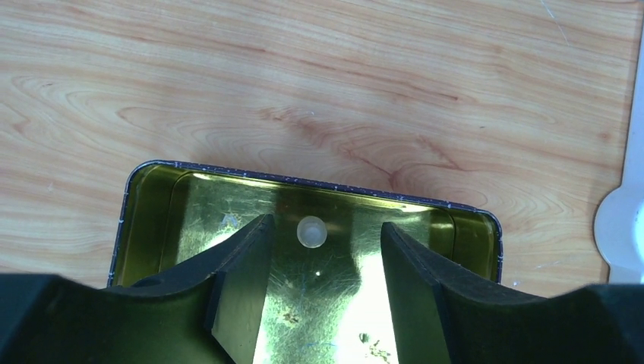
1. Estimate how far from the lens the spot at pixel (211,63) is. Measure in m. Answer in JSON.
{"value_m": 0.199}
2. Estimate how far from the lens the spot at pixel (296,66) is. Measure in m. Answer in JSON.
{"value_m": 0.202}
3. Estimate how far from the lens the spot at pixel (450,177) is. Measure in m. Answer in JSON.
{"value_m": 0.204}
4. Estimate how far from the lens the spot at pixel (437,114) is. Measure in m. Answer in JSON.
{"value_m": 0.206}
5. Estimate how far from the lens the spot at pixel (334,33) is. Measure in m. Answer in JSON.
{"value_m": 0.205}
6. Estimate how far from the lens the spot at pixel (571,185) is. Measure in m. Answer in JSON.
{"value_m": 0.208}
